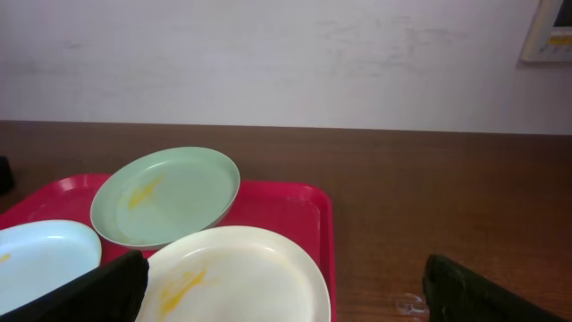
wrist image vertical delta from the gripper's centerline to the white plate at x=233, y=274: Down 0.16m
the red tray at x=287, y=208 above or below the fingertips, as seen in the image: Above
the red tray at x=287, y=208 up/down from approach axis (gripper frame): Down 0.15m
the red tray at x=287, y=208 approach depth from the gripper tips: 0.26m
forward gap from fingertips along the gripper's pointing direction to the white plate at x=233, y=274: 0.15m
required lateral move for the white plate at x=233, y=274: Left
